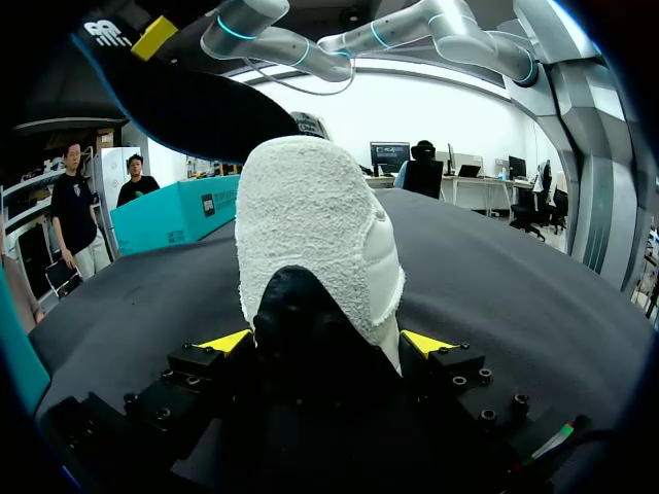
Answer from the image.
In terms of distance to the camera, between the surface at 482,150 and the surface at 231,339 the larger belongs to the surface at 482,150.
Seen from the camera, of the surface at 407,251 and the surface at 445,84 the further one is the surface at 445,84.
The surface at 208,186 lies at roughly 48.4 cm from the camera.
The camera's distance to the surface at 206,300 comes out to 19.5 cm.
